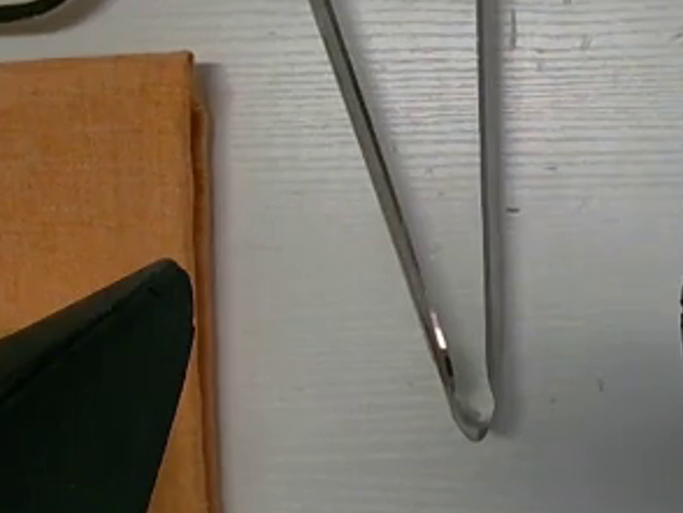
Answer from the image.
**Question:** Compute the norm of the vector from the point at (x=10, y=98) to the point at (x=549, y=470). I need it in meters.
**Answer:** They're about 0.259 m apart.

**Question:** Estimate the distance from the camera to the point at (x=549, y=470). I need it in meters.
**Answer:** 0.343 m or so.

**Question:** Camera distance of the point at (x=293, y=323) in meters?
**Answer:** Its depth is about 0.370 m.

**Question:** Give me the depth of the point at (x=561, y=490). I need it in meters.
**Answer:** It's 0.342 m away.

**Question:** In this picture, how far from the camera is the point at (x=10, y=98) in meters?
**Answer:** Estimated at 0.383 m.

